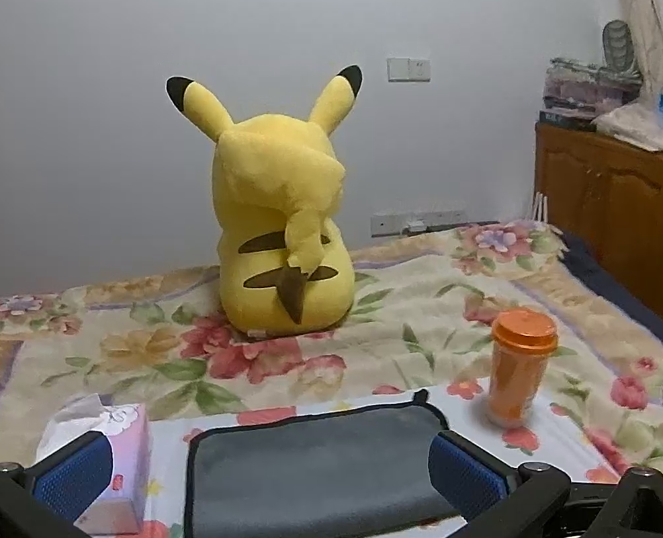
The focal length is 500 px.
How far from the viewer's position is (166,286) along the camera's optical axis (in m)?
0.984

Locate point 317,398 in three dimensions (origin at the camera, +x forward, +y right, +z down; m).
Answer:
(0.651, -0.018, 0.175)

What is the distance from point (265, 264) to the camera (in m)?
0.770

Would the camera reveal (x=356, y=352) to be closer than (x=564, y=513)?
No

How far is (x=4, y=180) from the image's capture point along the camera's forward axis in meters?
1.473

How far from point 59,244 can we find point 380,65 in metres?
1.345

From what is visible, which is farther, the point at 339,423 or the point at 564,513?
the point at 339,423

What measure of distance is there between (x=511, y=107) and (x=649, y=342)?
53.79 inches

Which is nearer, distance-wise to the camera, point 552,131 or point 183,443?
point 183,443

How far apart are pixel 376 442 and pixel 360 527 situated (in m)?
0.125

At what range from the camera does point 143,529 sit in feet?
1.347

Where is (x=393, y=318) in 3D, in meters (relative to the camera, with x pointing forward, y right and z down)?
(0.852, 0.108, 0.084)

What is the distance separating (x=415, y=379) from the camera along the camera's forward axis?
689 millimetres

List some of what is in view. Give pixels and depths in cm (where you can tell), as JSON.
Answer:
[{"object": "orange lidded cup", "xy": [518, 371], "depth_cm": 52.3}, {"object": "bed", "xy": [620, 374], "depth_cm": 67.9}, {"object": "white floral cloth", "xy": [561, 447], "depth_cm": 51.7}, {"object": "grey towel", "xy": [309, 470], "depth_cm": 48.4}, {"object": "yellow Pikachu plush", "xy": [283, 235], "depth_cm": 77.4}, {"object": "pink tissue box", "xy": [118, 460]}]

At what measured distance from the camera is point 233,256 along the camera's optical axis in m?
0.805

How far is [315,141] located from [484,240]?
552mm

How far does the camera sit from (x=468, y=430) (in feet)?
1.827

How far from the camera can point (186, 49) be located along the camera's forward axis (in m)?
1.505
